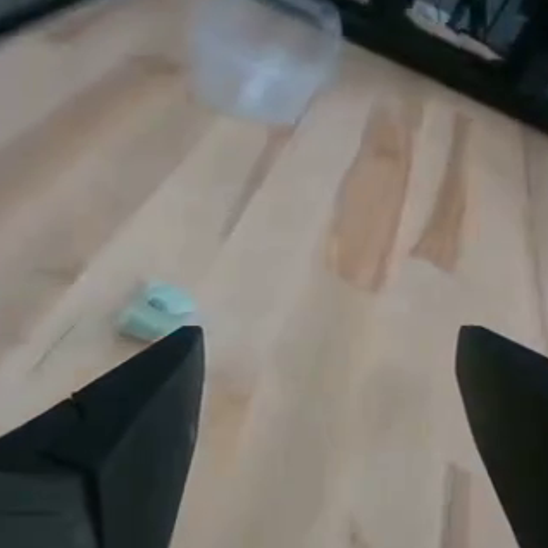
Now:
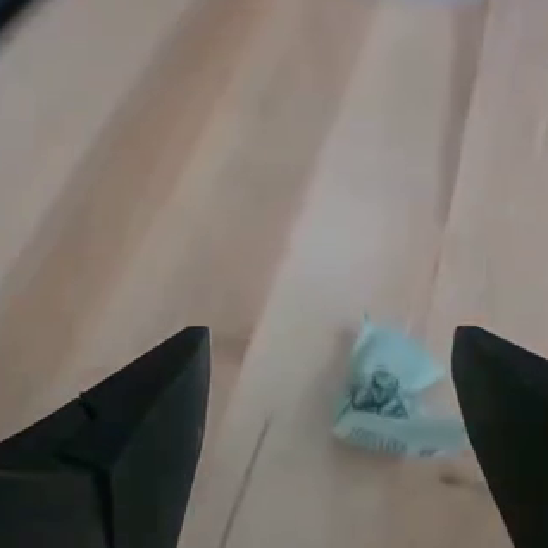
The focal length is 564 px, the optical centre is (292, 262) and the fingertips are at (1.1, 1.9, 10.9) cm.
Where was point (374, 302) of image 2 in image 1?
[165, 269]
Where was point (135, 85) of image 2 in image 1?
[35, 123]
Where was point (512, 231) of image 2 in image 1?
[263, 254]
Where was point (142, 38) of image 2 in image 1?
[48, 96]
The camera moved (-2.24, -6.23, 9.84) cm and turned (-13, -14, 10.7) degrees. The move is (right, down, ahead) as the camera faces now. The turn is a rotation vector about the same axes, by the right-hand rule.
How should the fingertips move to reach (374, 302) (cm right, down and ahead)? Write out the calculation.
In image 1: (165, 269)
Lens distortion: small
Without the rotation = (165, 269) rotated by (13, 14, -10.7) degrees = (295, 151)
Disparity in y = 151 - 302 = -151 px
Pixels from centre = 151 - 262 = -111 px
Depth = (focal length * move down - pixels from centre * move ahead) / disparity = (564 * (-6.23) - (-111) * 9.84) / (-151) = (-3513.72 - (-1092.24)) / (-151) = -2421.48 / (-151) = 16.0 cm
Right of the camera = (x - centre x) * depth / focal length = (374 - 292) * 16.0 / 564 = 2.3 cm
Down from the camera = (y - centre y) * depth / focal length = (302 - 262) * 16.0 / 564 = 1.1 cm
From the fingertips = (right, down, depth) - fingertips = (2.3, 1.1, 16.0) - (1.1, 1.9, 10.9) = (1.2, -0.8, 5.1) cm
Would the fingertips close on that exact spot? no
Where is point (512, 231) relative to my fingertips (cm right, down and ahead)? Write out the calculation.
In image 1: (263, 254)
Lens distortion: small
Without the rotation = (263, 254) rotated by (13, 14, -10.7) degrees = (390, 115)
Disparity in x = 390 - 512 = -122 px
Pixels from centre = 390 - 292 = 98 px
Depth = (focal length * move right - pixels from centre * move ahead) / disparity = (564 * (-2.24) - 98 * 9.84) / (-122) = (-1263.36 - 964.32) / (-122) = -2227.68 / (-122) = 18.3 cm
Right of the camera = (x - centre x) * depth / focal length = (512 - 292) * 18.3 / 564 = 7.1 cm
Down from the camera = (y - centre y) * depth / focal length = (231 - 262) * 18.3 / 564 = -1.0 cm
From the fingertips = (right, down, depth) - fingertips = (7.1, -1.0, 18.3) - (1.1, 1.9, 10.9) = (6.0, -2.9, 7.4) cm
Would the fingertips close on that exact spot? no
